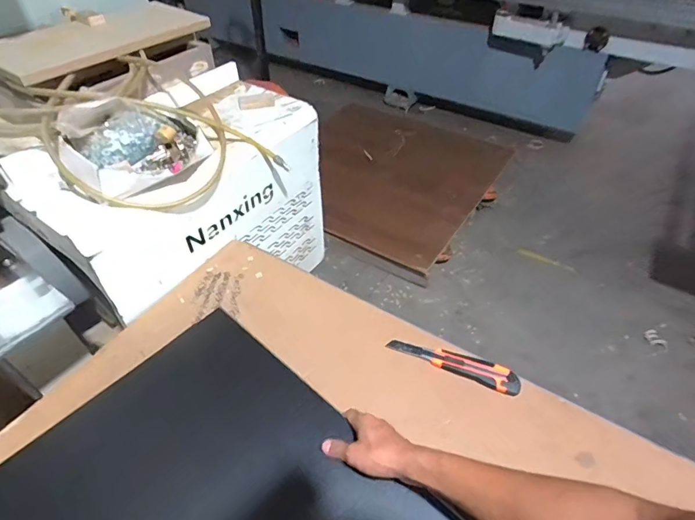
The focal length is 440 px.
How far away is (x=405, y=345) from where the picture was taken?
2.482 ft

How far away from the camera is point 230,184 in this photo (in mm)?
887

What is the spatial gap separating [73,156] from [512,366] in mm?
1643

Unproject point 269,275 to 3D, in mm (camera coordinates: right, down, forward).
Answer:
(-158, 32, 879)

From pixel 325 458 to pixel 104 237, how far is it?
0.494 metres

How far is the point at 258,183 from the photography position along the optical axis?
96.4cm

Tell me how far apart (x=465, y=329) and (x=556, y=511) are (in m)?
1.477

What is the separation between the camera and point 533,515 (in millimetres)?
402

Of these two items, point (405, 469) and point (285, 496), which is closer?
point (405, 469)

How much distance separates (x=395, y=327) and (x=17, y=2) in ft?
3.623

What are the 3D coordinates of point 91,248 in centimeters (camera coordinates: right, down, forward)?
(-40.6, -1.9, 69.2)

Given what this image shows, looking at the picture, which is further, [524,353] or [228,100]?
[524,353]

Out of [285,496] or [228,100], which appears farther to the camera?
[228,100]

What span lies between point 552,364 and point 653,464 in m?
1.243

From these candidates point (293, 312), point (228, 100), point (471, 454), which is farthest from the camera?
point (228, 100)

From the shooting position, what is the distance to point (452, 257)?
2.147 metres

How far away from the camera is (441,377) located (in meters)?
0.717

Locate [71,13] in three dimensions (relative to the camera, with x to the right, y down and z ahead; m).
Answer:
(-0.638, -0.569, 1.006)

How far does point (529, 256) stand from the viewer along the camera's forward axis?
85.29 inches

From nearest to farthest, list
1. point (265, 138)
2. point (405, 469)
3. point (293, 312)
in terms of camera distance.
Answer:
point (405, 469) → point (293, 312) → point (265, 138)

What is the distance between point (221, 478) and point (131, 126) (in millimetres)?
623

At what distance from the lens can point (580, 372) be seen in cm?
172.8

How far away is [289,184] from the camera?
1068 mm
